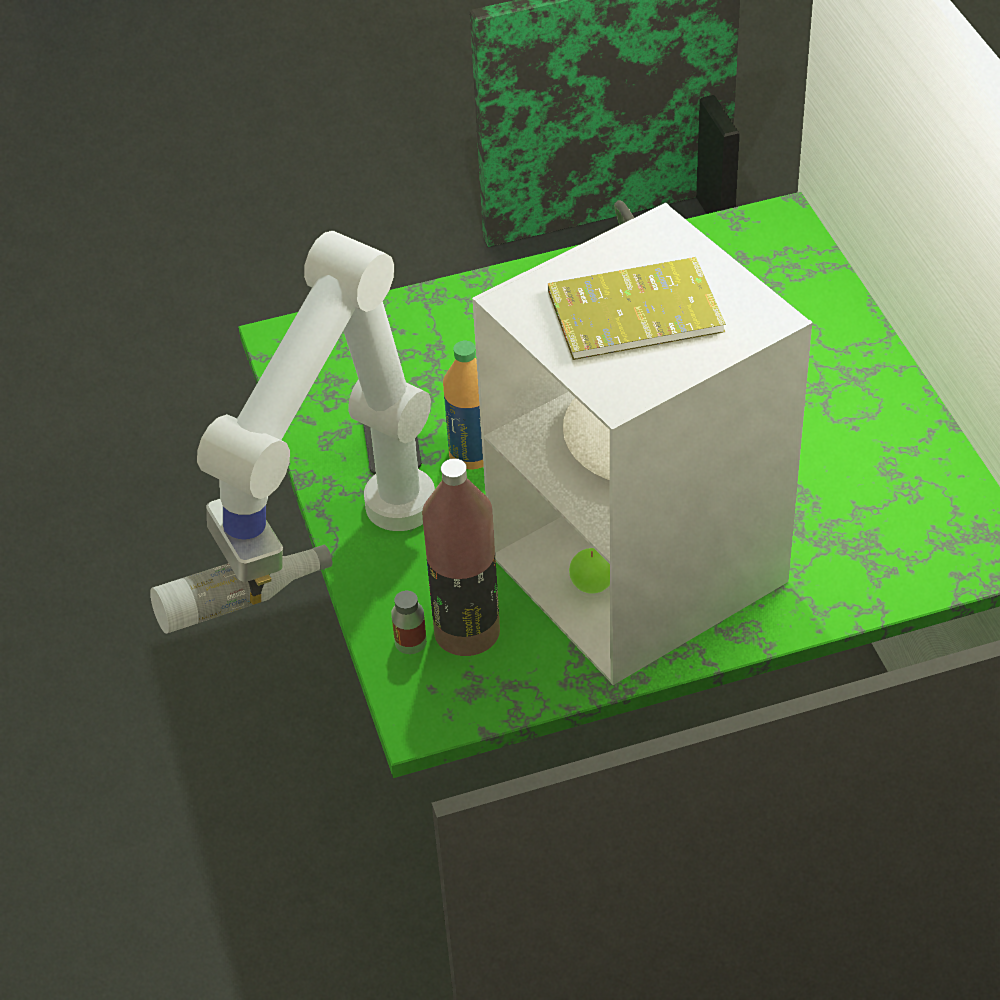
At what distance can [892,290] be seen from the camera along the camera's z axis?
10.213 feet

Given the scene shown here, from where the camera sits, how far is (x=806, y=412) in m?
3.033

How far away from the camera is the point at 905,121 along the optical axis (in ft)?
9.564

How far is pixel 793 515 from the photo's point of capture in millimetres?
2717

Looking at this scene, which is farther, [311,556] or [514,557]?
[514,557]

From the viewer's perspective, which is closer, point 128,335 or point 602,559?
point 602,559

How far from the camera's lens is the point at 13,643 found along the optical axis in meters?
3.673

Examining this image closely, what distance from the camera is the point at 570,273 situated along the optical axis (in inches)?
100.44

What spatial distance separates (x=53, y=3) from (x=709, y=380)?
3114 millimetres

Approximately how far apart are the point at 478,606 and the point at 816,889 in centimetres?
55.0

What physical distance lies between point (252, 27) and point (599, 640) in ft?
8.654

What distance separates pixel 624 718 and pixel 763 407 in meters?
1.101

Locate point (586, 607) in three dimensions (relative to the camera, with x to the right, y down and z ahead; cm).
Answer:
(11.5, 14.3, 279.1)

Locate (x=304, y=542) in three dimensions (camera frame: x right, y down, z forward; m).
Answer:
(-0.356, 0.077, 3.808)

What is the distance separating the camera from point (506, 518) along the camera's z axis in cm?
283.1

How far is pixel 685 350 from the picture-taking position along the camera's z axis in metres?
2.449

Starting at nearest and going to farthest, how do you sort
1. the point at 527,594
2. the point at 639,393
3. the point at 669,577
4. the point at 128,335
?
the point at 639,393, the point at 669,577, the point at 527,594, the point at 128,335
